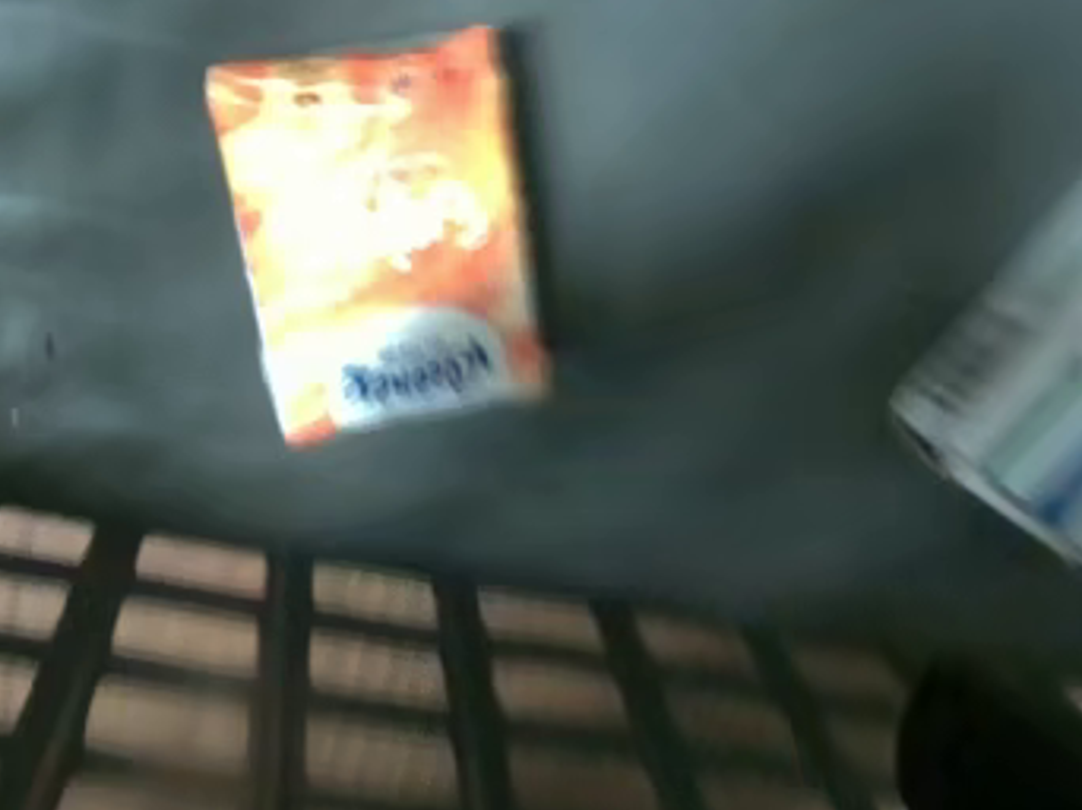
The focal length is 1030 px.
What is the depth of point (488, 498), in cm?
23.9
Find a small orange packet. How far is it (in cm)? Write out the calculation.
Pixel: (362, 134)
Edge pixels: (350, 55), (410, 414)
Apparent span = √((410 − 350)² + (414 − 55)²) = 364 px
Physical span ≈ 7.3 cm
Distance from the camera = focal length × physical span ÷ apparent span = 1030 × 7.3 ÷ 364 = 20.7 cm
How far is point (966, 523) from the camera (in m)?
0.248
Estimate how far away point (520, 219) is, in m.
0.204
